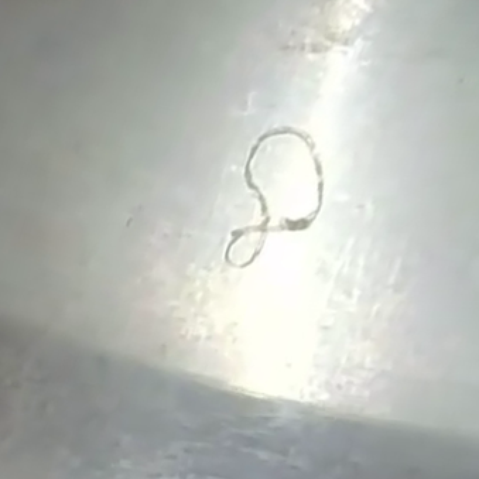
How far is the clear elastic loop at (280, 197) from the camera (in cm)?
35.1
